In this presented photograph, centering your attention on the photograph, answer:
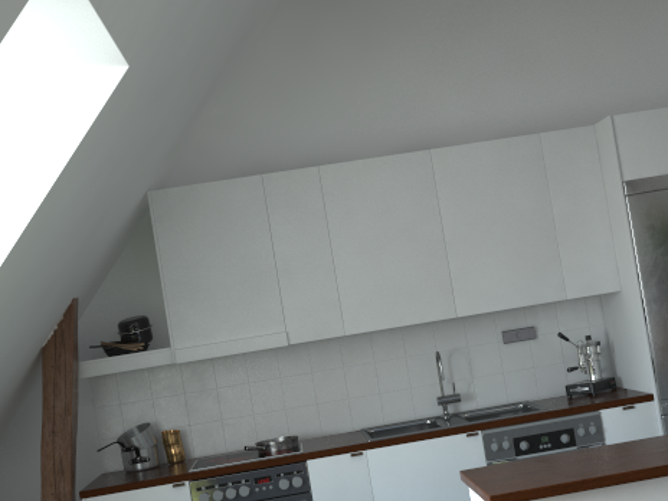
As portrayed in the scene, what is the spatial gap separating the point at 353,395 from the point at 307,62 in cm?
189

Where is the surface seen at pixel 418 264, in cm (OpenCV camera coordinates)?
(45, 7, 673)

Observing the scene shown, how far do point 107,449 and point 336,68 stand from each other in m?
2.47

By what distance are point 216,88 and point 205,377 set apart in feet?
5.22

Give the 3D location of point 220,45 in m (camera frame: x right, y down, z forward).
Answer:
(-0.55, -0.99, 6.25)

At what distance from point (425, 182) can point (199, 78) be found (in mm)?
1340

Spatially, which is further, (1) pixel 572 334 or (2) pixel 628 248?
(1) pixel 572 334

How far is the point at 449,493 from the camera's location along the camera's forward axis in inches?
251

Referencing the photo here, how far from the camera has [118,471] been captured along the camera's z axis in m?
7.04

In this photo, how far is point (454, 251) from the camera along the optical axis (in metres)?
6.74

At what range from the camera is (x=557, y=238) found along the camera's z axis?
6.77 m

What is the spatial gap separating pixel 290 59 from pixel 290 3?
1.05ft

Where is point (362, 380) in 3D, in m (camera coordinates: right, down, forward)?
(0.16, 0.73, 7.15)

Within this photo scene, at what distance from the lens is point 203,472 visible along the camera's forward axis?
6350mm

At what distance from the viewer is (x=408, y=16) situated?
7.28m

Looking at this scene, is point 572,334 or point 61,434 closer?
point 61,434

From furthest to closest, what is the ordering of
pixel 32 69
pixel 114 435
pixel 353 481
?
pixel 114 435
pixel 353 481
pixel 32 69

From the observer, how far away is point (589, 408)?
643cm

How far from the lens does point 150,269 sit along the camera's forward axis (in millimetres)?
7143

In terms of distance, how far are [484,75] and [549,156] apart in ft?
2.47

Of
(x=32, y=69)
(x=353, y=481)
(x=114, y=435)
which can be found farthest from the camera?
(x=114, y=435)

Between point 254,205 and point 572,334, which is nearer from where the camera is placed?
point 254,205

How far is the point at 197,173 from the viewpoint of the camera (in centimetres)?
718
